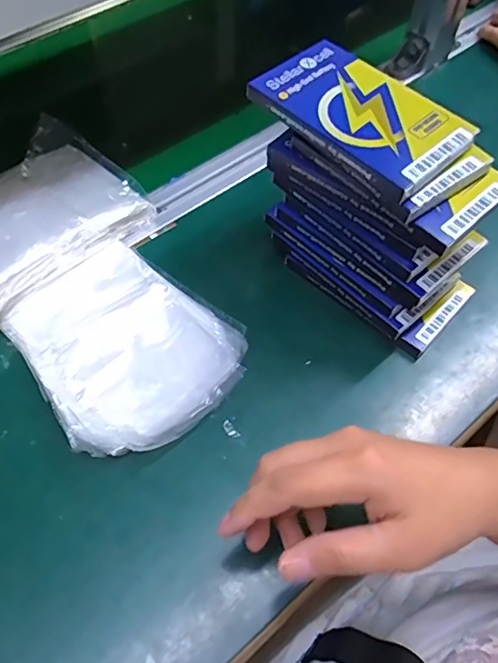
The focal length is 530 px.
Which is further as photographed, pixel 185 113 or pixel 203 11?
pixel 185 113

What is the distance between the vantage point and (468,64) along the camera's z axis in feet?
2.023

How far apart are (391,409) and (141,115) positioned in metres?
0.810

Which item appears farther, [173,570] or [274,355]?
[274,355]

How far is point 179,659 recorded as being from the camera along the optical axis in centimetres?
30.1

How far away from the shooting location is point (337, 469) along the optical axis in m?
0.253

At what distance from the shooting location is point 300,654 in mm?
372

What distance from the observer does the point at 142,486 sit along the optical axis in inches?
13.76

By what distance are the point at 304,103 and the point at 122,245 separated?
196 mm

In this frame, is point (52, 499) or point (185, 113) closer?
point (52, 499)

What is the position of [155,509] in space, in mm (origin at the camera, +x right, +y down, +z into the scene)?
(-60, 115, 341)

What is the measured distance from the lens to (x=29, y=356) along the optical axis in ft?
1.276

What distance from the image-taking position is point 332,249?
40.5 centimetres

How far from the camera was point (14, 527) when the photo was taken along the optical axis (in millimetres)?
339

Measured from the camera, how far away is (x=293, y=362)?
40.5 centimetres

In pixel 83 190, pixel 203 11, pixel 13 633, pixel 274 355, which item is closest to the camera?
pixel 13 633

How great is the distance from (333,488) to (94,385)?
0.630ft

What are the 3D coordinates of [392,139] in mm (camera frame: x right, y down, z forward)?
(89, -119, 329)

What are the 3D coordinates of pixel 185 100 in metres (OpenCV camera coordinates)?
(-0.115, -0.421, 0.961)

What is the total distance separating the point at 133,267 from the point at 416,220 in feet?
0.743

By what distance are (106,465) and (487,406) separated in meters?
0.273

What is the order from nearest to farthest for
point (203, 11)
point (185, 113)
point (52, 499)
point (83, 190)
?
1. point (52, 499)
2. point (83, 190)
3. point (203, 11)
4. point (185, 113)

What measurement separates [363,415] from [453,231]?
14.4 cm
